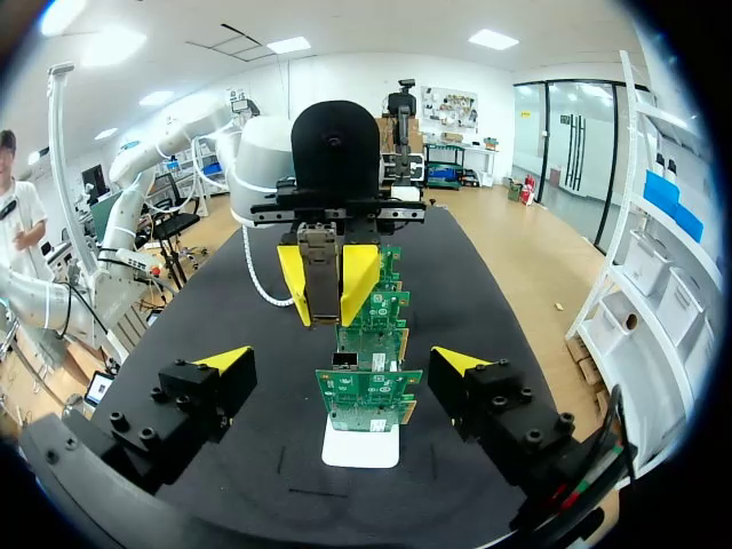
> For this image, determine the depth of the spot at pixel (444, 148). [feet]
11.0 feet
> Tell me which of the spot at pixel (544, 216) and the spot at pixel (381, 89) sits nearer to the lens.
the spot at pixel (544, 216)
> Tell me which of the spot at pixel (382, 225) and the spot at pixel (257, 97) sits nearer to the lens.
the spot at pixel (382, 225)
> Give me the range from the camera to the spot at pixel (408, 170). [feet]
8.0 feet
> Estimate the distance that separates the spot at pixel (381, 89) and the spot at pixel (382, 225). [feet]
13.6 feet
